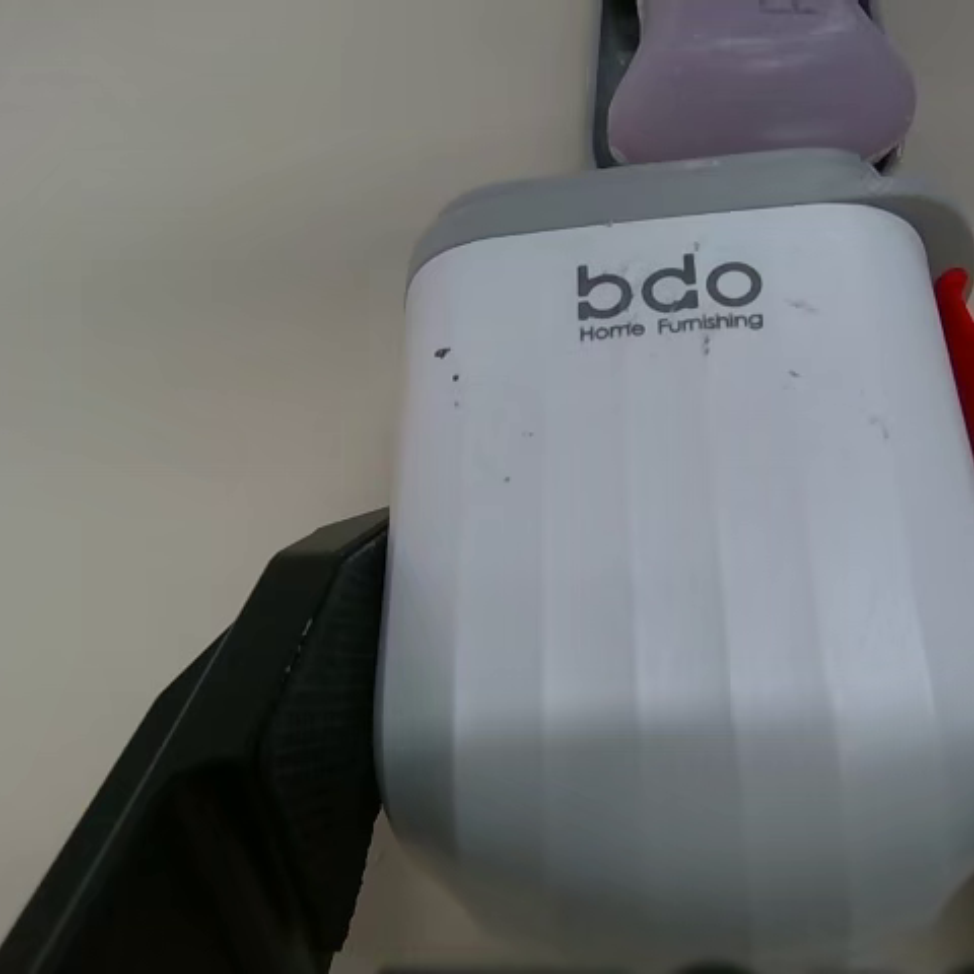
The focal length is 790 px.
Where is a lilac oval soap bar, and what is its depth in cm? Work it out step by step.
Pixel: (729, 76)
Edges: (623, 81), (912, 81)
Apparent span = 912 - 623 = 289 px
True span ≈ 4.2 cm
Distance from the camera = focal length × true span / apparent span = 790 × 4.2 / 289 = 11.5 cm
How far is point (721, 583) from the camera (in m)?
0.07
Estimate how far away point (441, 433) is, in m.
0.08
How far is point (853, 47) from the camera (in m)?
0.11
